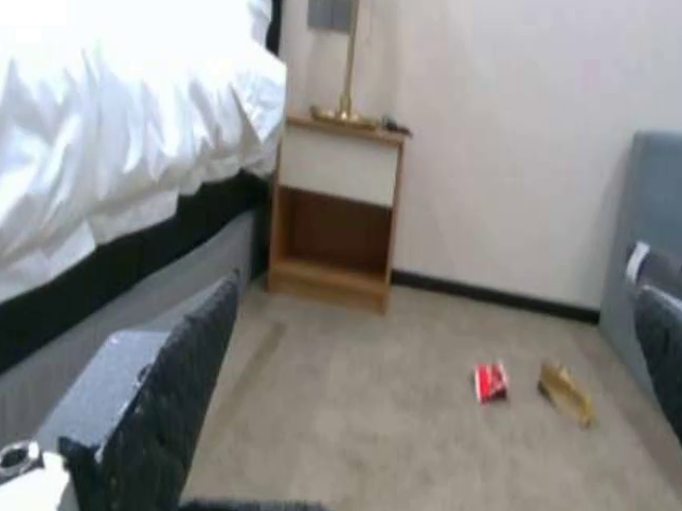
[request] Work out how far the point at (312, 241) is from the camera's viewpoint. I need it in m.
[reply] Approximately 1.955 metres
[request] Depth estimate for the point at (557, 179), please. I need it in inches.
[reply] Approximately 74.3 inches
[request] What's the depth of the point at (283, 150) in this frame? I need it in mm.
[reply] Approximately 1679 millimetres
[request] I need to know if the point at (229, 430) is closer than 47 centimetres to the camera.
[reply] No
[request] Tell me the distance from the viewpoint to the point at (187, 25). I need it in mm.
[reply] Approximately 1655 millimetres
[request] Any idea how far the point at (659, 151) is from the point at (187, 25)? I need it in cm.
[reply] Approximately 156.8 centimetres
